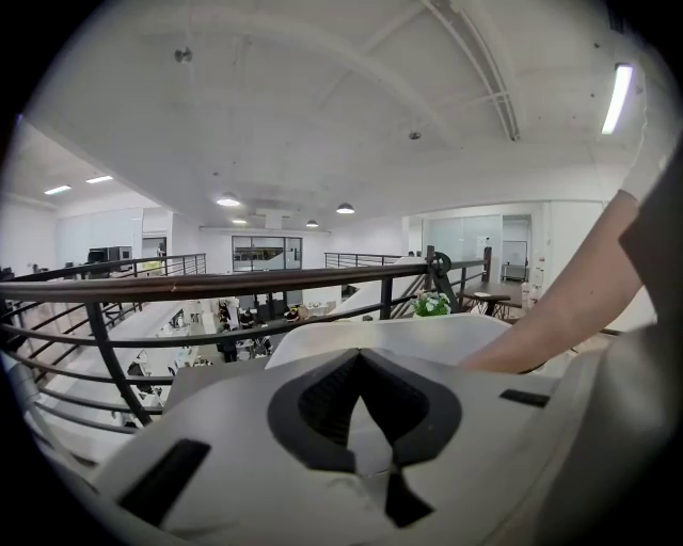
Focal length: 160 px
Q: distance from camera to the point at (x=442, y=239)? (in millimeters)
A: about 4636 mm
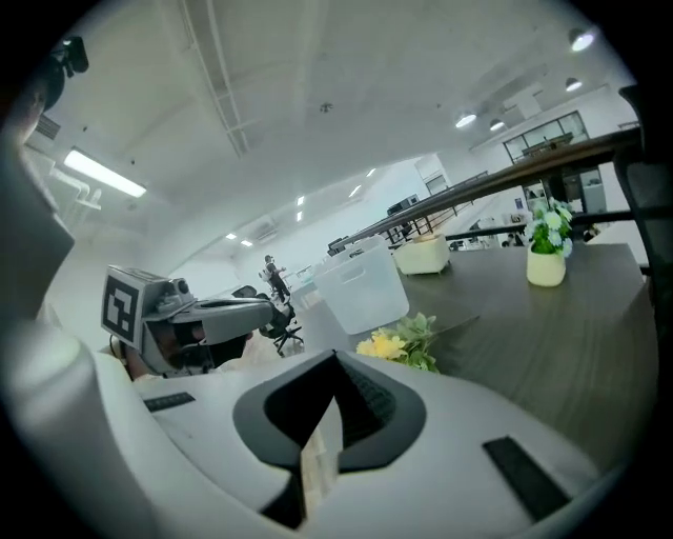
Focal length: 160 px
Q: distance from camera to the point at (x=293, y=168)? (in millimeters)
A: about 2615 mm
